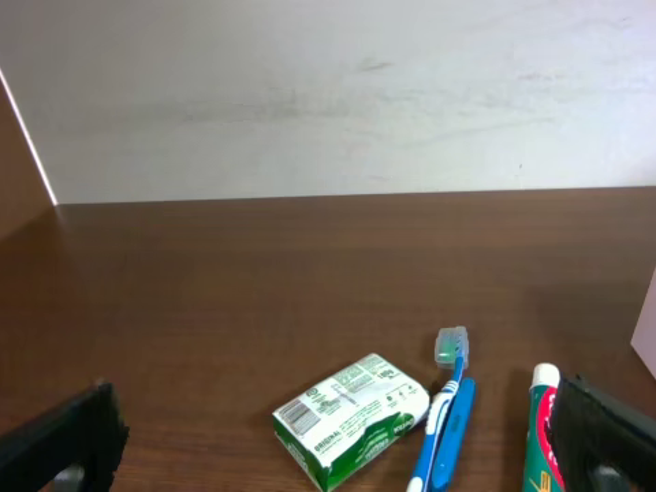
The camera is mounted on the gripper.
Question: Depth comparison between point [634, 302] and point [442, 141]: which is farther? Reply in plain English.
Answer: My answer is point [442, 141].

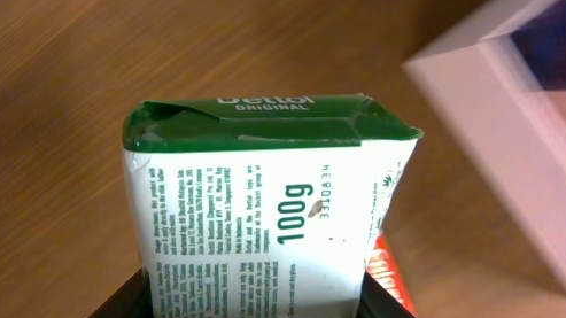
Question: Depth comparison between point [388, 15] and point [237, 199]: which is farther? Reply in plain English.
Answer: My answer is point [388, 15].

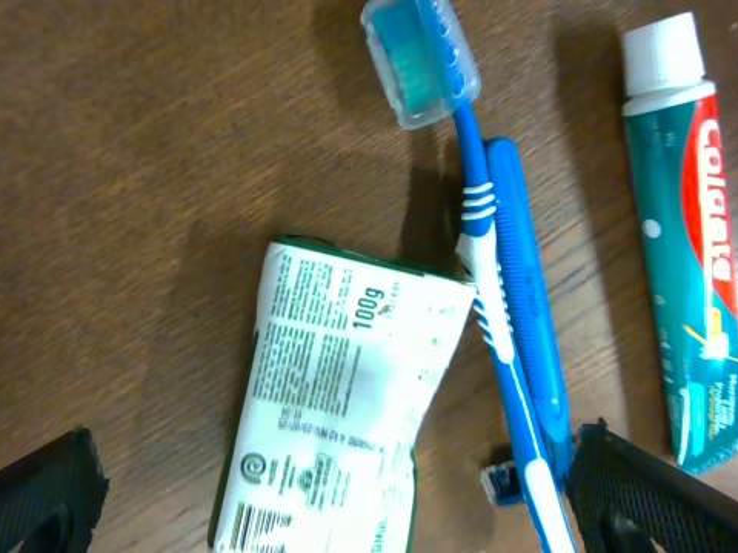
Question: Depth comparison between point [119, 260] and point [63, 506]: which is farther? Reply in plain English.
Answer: My answer is point [119, 260].

